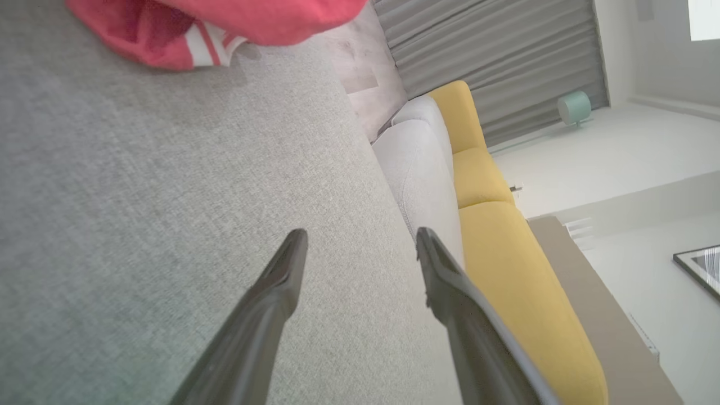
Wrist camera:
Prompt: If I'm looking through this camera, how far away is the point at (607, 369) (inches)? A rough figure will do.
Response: 36in

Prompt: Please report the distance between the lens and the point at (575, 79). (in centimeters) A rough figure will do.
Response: 296cm

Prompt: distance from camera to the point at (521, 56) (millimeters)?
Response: 2991mm

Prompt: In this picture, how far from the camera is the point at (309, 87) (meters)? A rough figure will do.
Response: 0.26m

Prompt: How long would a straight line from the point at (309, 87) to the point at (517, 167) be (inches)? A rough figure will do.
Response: 111in

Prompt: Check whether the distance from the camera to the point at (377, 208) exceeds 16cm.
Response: yes

